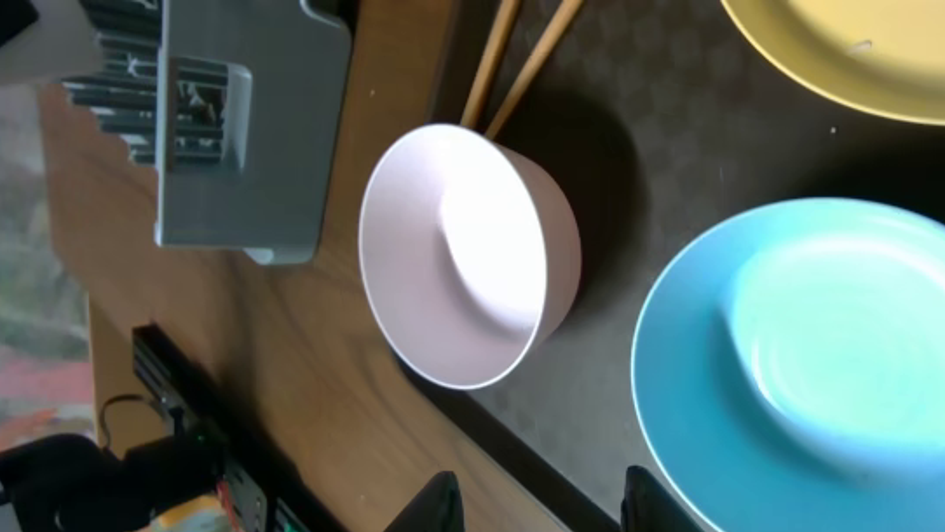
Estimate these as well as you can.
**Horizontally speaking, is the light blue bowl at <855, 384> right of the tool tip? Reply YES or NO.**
YES.

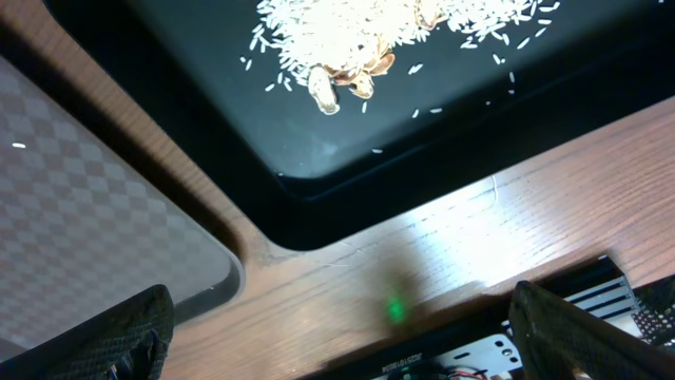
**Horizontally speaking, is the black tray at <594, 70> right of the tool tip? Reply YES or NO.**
YES.

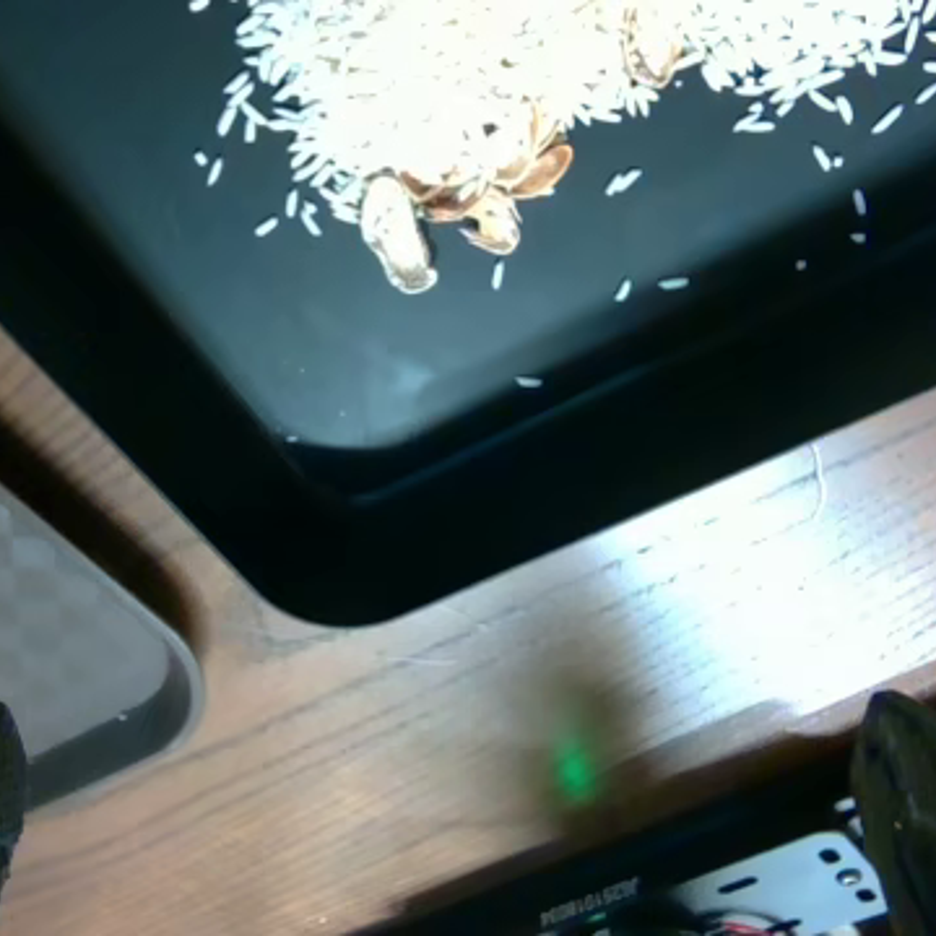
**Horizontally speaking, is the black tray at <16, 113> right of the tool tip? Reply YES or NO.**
NO.

